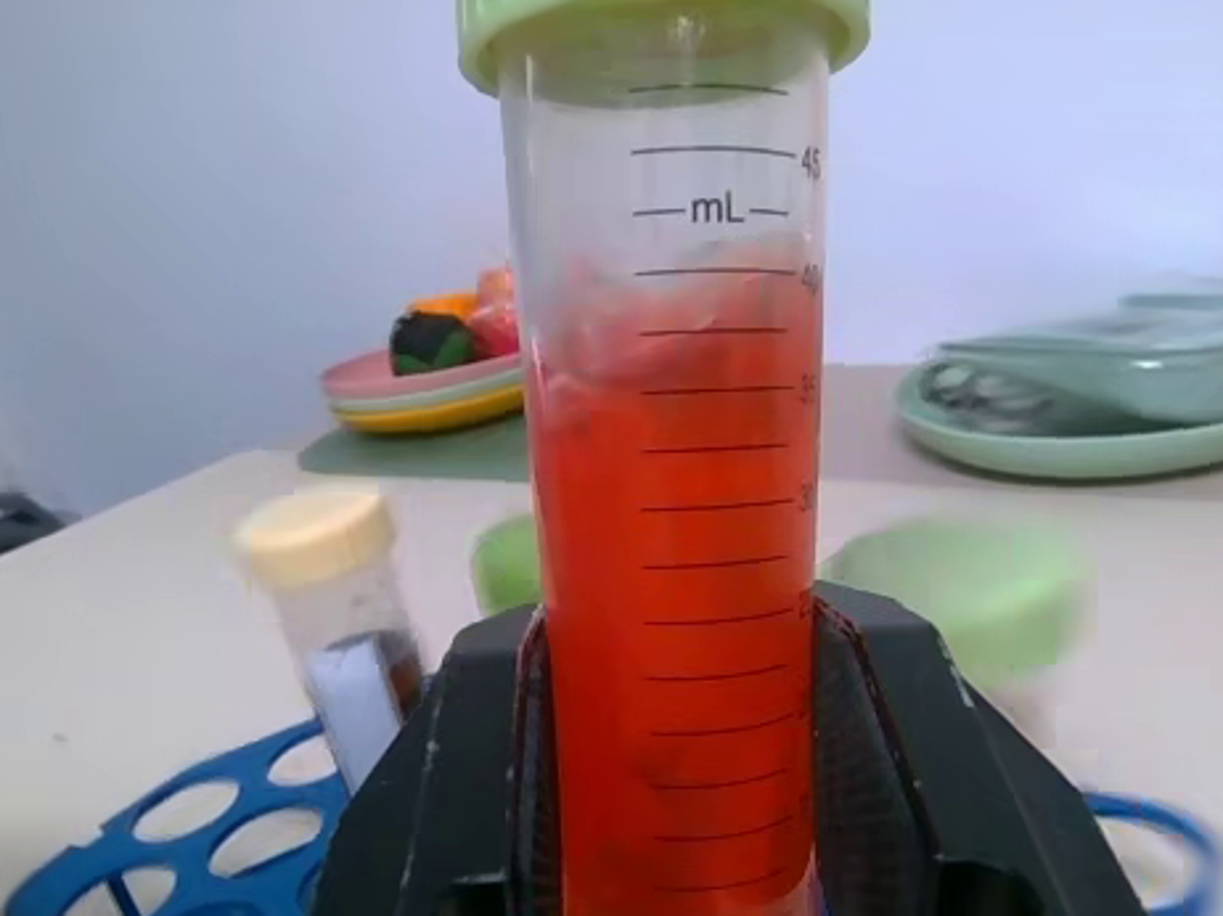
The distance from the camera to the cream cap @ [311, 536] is 21.9 centimetres.
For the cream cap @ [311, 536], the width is 3.2 centimetres.
